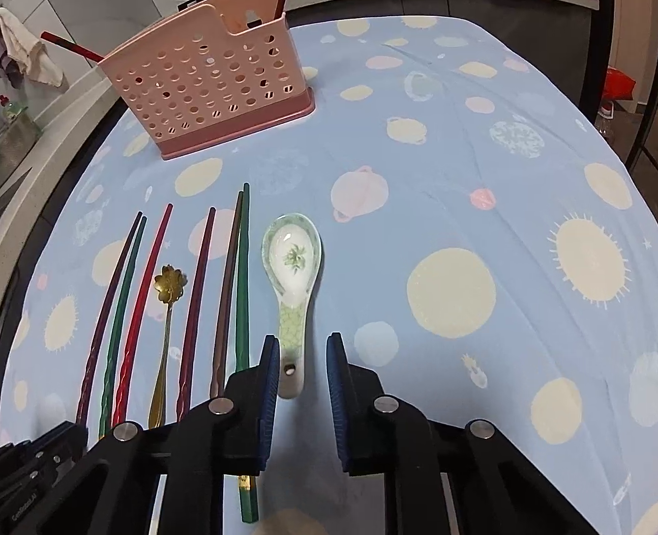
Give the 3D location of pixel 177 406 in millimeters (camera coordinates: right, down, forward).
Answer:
(-90, 84, 161)

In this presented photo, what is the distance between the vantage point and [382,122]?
0.253 m

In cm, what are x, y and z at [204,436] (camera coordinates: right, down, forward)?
(-2.9, 4.1, 6.4)

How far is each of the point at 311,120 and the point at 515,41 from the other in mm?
782

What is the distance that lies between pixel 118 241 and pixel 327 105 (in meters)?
0.247

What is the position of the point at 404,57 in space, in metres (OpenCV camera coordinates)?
(0.098, -0.258, 0.320)

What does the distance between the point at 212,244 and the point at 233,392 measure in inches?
6.15

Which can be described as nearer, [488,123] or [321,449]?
[321,449]

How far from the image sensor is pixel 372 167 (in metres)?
0.226

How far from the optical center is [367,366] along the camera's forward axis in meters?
0.155

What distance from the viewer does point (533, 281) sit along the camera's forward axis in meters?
0.156

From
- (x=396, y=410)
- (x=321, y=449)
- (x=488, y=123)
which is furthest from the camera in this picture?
(x=488, y=123)

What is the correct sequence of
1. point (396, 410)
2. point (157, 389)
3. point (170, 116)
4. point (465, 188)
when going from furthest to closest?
point (170, 116) > point (465, 188) > point (157, 389) > point (396, 410)

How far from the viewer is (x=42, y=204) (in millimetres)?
336

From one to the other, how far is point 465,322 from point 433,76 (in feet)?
0.890

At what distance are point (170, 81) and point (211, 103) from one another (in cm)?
4.9

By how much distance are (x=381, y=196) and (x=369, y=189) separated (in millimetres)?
11

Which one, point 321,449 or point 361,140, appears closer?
point 321,449

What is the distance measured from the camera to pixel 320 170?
0.776 ft

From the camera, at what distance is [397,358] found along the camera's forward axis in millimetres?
154

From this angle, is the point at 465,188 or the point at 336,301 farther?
the point at 465,188

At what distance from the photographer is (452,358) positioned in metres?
0.147

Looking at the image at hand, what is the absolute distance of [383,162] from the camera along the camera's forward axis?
22.7 cm
